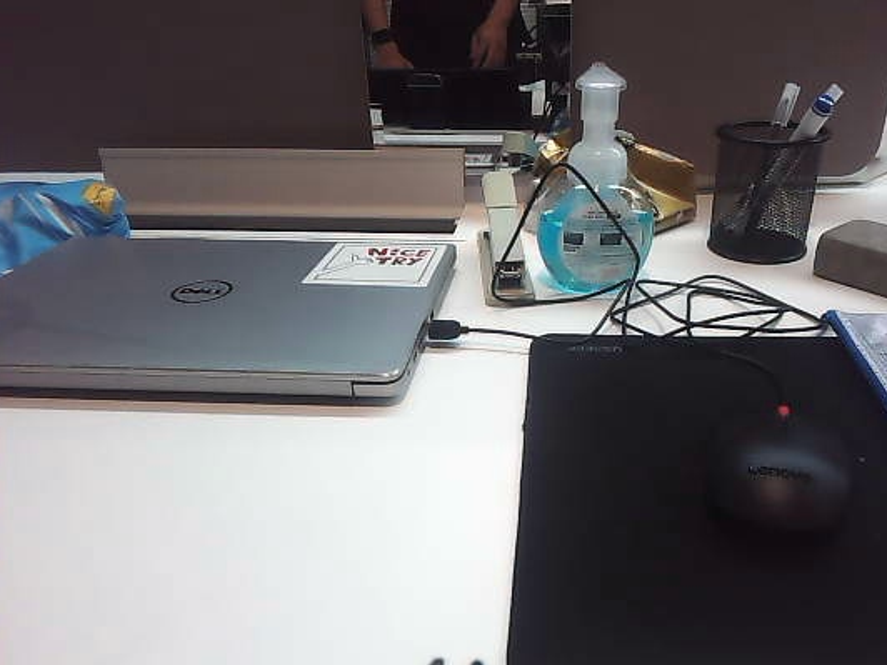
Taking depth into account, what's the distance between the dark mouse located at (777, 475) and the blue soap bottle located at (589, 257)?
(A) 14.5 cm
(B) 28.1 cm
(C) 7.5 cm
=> B
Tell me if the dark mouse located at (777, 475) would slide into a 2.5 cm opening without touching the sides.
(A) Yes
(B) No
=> B
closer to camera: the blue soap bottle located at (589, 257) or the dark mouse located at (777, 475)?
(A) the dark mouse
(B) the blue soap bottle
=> A
